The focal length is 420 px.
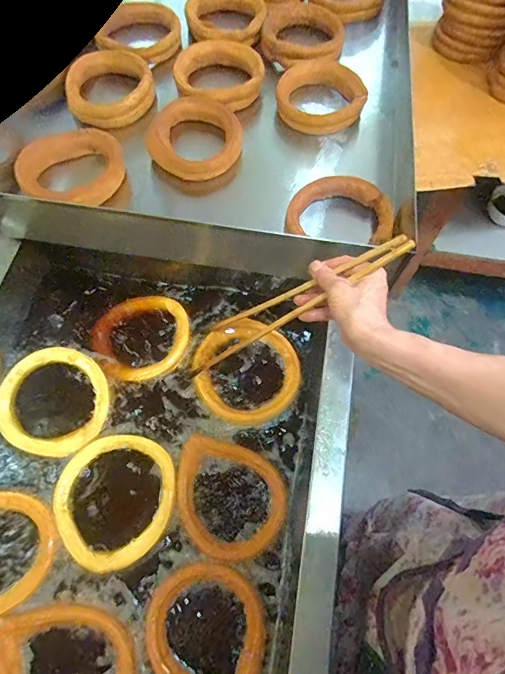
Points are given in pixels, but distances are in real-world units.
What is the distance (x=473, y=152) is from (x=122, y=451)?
899mm

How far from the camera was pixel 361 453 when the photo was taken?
1409mm

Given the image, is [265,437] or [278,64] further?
[278,64]

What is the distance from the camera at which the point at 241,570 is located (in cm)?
54.1

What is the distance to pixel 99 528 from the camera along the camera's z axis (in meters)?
0.564

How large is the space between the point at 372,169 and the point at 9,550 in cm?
86.3

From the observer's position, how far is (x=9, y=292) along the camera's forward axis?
690mm

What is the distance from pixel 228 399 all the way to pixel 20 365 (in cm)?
34.2

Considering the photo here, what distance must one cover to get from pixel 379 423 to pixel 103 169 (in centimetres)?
109.4

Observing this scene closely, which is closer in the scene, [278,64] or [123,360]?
[123,360]

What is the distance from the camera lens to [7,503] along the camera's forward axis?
0.575m

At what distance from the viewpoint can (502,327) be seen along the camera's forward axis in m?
1.638

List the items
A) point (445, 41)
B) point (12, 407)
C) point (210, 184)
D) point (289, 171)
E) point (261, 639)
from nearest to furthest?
point (261, 639) < point (12, 407) < point (210, 184) < point (289, 171) < point (445, 41)

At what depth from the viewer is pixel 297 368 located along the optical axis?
664 millimetres

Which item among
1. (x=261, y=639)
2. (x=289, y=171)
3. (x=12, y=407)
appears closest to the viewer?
(x=261, y=639)

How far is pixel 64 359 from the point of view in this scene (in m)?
0.670

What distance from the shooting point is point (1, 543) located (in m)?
0.559

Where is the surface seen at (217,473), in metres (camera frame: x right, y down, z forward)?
(-0.049, 0.193, 0.593)

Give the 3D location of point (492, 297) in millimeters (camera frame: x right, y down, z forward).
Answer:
(929, -153, 1619)

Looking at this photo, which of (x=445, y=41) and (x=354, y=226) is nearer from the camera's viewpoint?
(x=354, y=226)

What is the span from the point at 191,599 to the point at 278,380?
31.7 centimetres

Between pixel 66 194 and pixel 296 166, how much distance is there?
423 mm

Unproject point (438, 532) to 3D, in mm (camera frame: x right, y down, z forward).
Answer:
(209, 220, 471)
